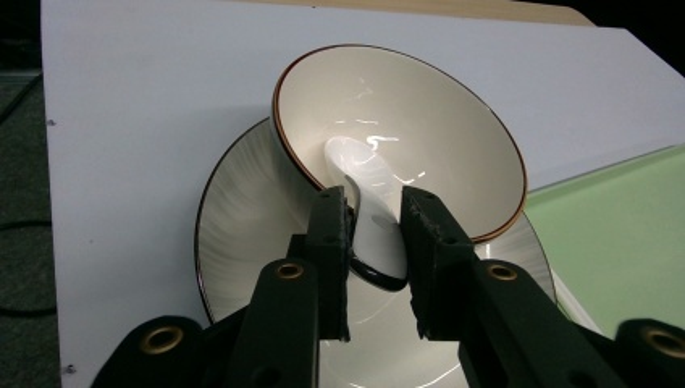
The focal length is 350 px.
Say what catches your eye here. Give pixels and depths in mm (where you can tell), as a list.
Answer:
- white bowl (420, 104): 190 mm
- white plate (243, 219): 169 mm
- white spoon (372, 222)

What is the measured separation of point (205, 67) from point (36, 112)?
938mm

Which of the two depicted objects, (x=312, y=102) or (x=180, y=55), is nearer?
(x=312, y=102)

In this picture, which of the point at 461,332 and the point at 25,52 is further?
the point at 25,52

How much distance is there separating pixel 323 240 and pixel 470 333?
0.118ft

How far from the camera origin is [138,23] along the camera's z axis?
0.795ft

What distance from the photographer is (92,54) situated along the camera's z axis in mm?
214

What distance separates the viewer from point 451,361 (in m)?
0.165

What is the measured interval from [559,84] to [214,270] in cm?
43.1

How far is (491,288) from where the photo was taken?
0.063 metres

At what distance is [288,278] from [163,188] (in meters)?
0.142

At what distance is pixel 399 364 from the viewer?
0.159 m

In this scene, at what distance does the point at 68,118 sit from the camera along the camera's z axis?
18.5 cm

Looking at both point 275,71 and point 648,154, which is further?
point 648,154

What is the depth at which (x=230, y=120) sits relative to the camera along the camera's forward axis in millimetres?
220

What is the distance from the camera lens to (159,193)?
7.00 inches

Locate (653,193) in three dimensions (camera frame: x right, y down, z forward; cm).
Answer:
(28.8, -0.1, 32.3)

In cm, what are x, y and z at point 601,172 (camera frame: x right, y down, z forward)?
(22.5, -1.9, 30.2)
